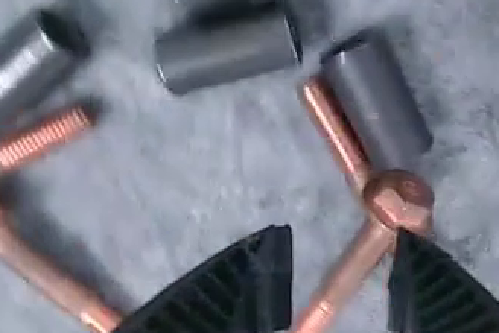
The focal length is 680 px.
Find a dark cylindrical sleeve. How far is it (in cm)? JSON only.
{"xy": [361, 69], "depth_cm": 17.1}
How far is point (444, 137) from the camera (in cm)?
19.5
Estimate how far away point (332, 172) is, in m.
0.198
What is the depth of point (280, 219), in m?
0.204
